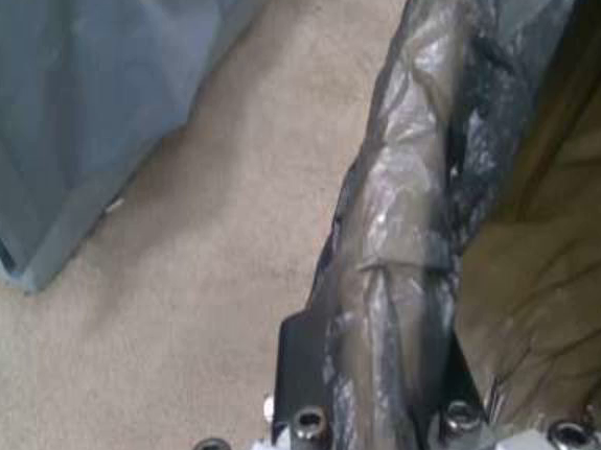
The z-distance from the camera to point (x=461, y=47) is 14.5 cm.
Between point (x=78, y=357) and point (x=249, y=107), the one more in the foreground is point (x=78, y=357).
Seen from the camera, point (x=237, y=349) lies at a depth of 48.3 cm.
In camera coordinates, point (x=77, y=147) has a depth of 37.1 cm.
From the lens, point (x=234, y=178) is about 61.6 cm away.
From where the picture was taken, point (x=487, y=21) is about 15.0 cm away.
